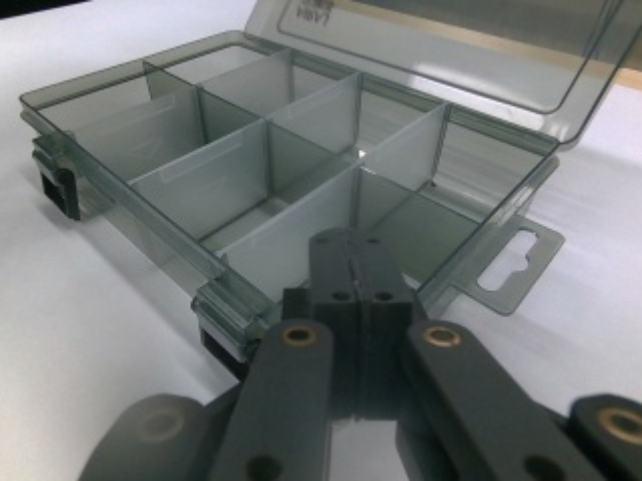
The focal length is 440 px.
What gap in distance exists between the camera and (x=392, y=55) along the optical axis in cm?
20.9

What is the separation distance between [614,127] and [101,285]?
291 millimetres

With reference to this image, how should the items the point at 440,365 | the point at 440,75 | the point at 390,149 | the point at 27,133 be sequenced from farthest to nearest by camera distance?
the point at 27,133
the point at 440,75
the point at 390,149
the point at 440,365

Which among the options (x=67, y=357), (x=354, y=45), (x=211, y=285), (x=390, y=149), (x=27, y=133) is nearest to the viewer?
(x=211, y=285)

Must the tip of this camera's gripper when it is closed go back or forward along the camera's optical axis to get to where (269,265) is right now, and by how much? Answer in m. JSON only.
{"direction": "forward", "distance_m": 0.025}

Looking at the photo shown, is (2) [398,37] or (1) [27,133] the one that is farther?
(1) [27,133]

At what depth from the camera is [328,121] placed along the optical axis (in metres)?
0.21

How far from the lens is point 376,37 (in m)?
0.21

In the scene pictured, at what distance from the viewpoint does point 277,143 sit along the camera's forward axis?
180 mm

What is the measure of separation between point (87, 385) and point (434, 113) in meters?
0.17

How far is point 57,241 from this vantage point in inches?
7.14

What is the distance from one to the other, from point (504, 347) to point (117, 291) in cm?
14.1

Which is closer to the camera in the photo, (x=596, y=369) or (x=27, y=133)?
(x=596, y=369)

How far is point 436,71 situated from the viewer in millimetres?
198

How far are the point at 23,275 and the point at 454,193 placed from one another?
189mm

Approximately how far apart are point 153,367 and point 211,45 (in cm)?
19.5

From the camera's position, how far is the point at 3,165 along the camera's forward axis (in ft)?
0.73

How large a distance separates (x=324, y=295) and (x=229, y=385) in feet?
0.25

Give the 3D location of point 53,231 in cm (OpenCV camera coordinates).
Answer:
(-11.8, -0.4, 18.6)

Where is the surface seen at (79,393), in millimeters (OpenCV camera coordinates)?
(-75, 48, 132)

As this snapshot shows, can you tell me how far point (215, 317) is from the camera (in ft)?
0.39

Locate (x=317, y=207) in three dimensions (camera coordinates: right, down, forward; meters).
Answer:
(-0.001, -0.011, 0.146)

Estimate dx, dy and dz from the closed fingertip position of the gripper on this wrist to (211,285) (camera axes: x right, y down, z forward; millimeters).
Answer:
(-35, 6, 6)

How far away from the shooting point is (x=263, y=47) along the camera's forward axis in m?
0.25

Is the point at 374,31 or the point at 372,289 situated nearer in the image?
the point at 372,289

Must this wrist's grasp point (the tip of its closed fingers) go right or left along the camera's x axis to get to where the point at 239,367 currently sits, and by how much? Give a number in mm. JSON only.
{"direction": "left", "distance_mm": 28}

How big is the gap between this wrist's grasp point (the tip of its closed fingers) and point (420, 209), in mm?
47
